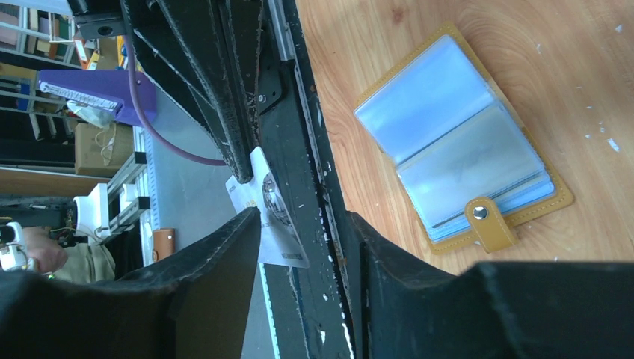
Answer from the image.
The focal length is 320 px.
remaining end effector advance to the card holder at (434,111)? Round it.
That'd be 12 cm.
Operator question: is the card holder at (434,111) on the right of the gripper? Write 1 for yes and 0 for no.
1
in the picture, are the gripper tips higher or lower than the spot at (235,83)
The gripper tips are lower in the picture.
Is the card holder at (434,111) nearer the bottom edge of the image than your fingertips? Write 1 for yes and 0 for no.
0.
